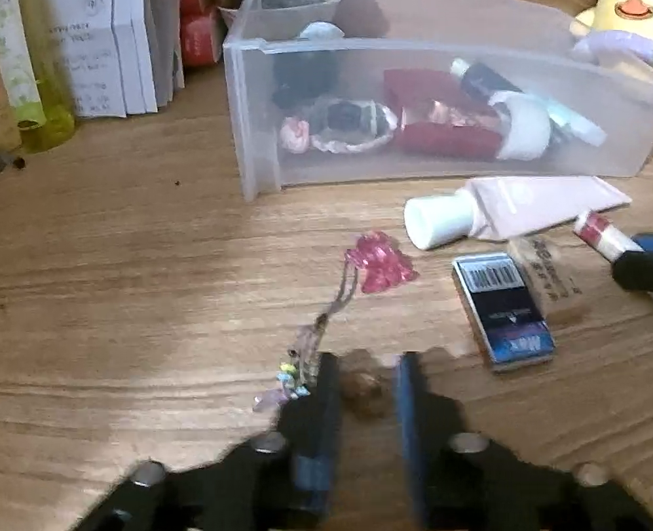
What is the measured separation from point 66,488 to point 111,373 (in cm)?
4.8

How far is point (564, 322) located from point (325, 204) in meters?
0.120

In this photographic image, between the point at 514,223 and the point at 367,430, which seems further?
the point at 514,223

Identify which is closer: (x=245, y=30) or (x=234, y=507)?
(x=234, y=507)

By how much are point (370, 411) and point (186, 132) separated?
0.202 meters

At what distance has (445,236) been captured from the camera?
0.163 metres

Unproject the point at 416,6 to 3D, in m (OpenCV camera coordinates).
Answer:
(0.064, -0.199, 0.258)

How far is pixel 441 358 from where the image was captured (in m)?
0.135

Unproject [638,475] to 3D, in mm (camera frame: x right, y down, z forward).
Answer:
(108, 76, 96)

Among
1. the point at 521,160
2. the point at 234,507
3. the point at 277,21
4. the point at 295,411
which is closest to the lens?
the point at 234,507

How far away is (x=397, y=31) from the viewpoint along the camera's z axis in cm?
27.4

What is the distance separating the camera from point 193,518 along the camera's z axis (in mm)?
65

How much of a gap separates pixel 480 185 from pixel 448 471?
140mm

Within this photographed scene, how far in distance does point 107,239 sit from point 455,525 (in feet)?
0.607

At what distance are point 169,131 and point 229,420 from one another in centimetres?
19.4

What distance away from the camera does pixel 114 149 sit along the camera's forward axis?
22.9 centimetres

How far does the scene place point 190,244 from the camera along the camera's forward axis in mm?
174

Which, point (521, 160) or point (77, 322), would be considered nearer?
point (77, 322)

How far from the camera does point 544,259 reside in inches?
5.94

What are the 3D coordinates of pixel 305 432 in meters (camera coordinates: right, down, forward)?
(-0.005, 0.035, 0.081)

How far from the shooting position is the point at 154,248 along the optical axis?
0.172 meters

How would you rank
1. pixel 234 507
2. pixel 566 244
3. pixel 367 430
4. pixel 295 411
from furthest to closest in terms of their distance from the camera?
pixel 566 244, pixel 367 430, pixel 295 411, pixel 234 507

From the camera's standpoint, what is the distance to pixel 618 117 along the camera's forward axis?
0.565ft
